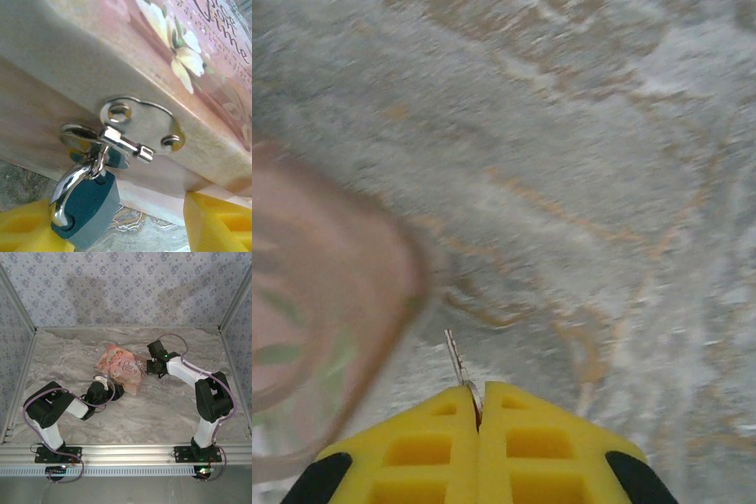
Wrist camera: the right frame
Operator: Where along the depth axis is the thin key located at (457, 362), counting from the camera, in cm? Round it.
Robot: approx. 16 centimeters
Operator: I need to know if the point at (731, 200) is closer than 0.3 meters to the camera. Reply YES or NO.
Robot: YES
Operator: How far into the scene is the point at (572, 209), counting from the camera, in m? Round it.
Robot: approx. 0.16 meters
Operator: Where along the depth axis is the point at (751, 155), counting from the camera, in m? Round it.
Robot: approx. 0.17 meters
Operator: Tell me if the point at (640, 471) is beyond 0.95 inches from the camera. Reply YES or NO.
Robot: YES
